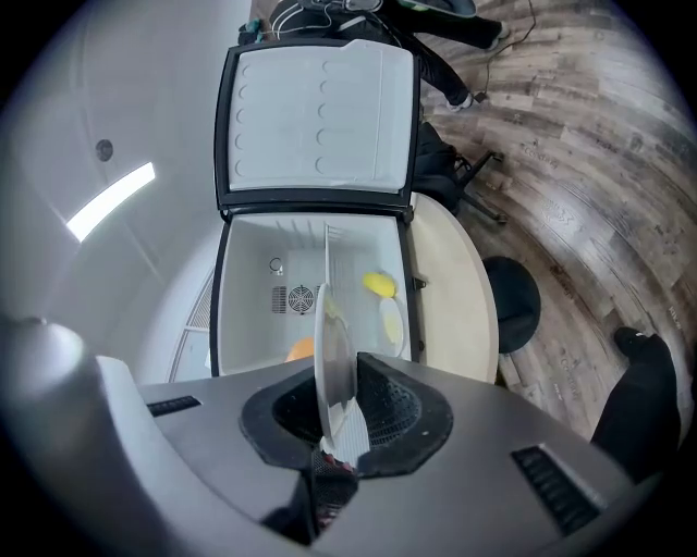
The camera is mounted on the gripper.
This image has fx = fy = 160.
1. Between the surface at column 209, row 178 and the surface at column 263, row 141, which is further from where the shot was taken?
The more distant is the surface at column 209, row 178.
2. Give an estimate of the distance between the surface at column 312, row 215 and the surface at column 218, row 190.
About 0.221 m apart.
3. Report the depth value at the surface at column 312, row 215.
Looks like 0.368 m.
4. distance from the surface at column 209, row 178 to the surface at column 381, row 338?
Around 3.169 m, point to point.
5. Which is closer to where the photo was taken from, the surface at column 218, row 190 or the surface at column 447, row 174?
The surface at column 218, row 190, it seems.
